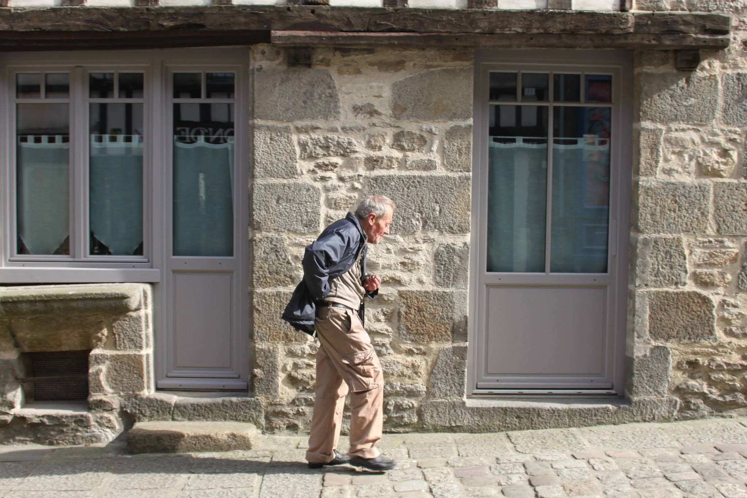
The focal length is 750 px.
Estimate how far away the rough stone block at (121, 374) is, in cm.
468.0
